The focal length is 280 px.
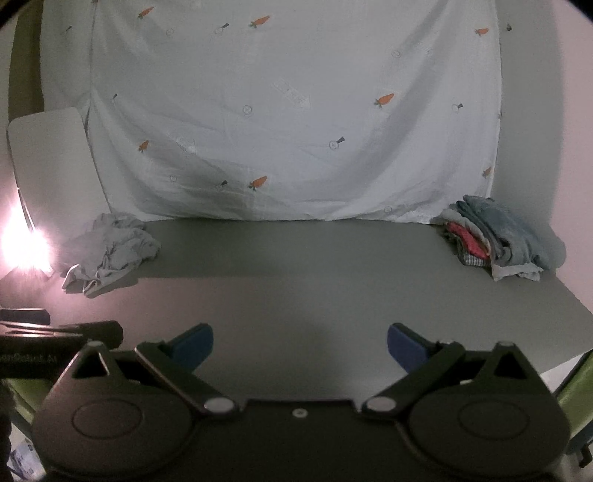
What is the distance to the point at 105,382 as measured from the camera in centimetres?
5.4

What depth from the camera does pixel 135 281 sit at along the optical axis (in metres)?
0.625

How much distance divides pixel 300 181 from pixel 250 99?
0.318 m

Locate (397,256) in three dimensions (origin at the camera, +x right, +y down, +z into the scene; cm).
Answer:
(26.2, 0.1, 72.2)

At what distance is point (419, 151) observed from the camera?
793mm

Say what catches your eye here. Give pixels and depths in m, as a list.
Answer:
- garment (111, 252): 0.686 m

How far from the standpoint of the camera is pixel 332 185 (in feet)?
2.880

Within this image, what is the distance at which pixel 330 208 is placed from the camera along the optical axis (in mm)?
923

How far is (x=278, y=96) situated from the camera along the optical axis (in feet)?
2.437

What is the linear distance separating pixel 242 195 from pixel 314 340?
2.024 ft

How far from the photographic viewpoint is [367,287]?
23.67 inches

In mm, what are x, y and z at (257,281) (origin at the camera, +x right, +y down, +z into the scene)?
(-102, 60, 629)

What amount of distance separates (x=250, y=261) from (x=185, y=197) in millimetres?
435

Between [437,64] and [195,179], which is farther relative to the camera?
[195,179]

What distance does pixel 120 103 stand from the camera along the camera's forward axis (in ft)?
2.371

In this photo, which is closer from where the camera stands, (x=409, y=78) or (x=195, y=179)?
(x=409, y=78)

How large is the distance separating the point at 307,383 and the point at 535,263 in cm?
69.1

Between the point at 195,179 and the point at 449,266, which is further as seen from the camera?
the point at 195,179
